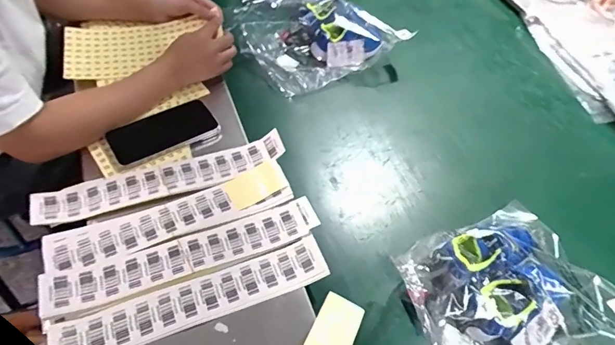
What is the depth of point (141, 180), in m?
0.55
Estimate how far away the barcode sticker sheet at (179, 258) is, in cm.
50.1
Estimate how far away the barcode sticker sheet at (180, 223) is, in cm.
53.4
